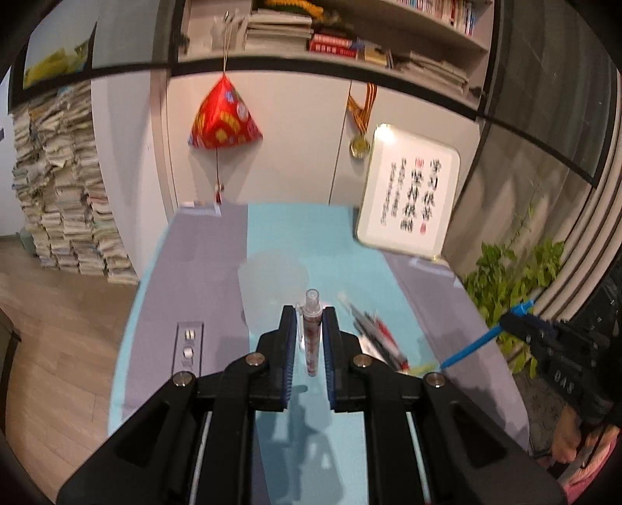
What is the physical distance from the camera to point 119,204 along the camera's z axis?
0.590 meters

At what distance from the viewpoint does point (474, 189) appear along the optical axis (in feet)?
2.652

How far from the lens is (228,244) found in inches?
16.37

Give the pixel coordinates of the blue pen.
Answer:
(472, 346)

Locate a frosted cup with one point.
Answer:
(271, 283)

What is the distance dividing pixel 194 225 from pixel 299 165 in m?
0.380

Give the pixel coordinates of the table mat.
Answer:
[218,310]

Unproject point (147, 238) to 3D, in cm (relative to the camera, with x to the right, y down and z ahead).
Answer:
(-58.6, -5.3, 70.1)

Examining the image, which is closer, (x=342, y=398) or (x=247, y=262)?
(x=342, y=398)

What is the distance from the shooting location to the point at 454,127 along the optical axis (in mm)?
634

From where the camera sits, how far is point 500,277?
1.584 ft

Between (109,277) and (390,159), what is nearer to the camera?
(390,159)

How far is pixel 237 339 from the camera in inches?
11.09

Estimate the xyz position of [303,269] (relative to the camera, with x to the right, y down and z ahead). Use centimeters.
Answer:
(-0.9, 1.8, 26.5)

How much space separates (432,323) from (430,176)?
282 millimetres

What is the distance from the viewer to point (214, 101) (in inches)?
17.52

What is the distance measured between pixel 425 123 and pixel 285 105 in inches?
17.60

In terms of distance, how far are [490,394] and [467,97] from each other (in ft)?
3.173

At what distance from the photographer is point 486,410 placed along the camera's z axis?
8.48 inches

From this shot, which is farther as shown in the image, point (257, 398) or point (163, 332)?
point (163, 332)
